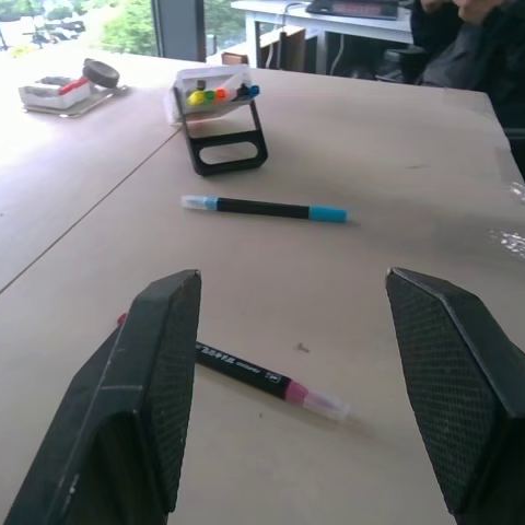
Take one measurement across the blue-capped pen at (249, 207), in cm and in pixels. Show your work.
Actual size ≈ 14.3 cm
Edge pixels: (181, 201), (346, 216)
Size in the image = √((346 - 181)² + (216 - 201)²) = 166 px
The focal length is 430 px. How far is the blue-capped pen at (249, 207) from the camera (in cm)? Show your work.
Depth = focal length × actual size / size in the image = 430 × 14.3 / 166 = 37.0 cm
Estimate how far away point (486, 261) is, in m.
0.33
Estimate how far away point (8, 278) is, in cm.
30.3
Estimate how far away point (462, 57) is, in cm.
86.4
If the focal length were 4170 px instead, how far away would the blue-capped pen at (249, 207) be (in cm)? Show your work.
Depth = focal length × actual size / size in the image = 4170 × 14.3 / 166 = 359.2 cm
